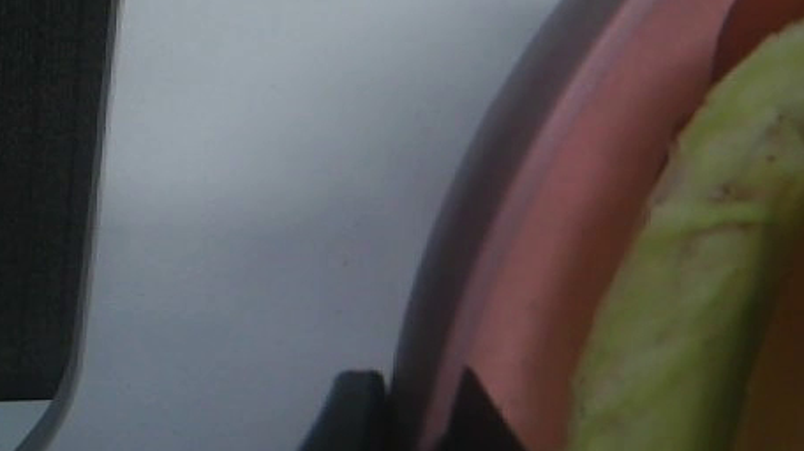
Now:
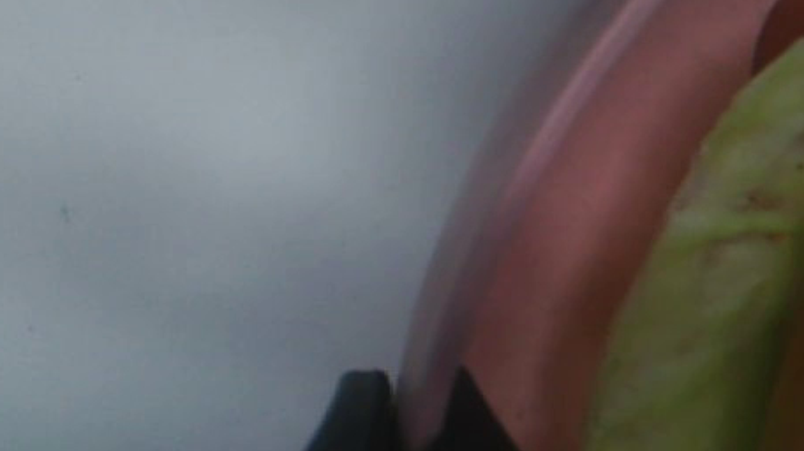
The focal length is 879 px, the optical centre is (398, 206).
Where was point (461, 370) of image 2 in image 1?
on the gripper
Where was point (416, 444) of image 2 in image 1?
on the gripper
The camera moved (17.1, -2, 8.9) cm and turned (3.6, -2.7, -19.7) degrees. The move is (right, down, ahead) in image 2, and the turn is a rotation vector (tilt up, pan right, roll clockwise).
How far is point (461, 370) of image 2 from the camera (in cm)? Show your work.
Same point in image 1: it moves with the camera, so can't triangulate
Estimated depth ≈ 11.1 cm
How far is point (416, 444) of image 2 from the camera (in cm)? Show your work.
Same point in image 1: it moves with the camera, so can't triangulate
Estimated depth ≈ 9.9 cm
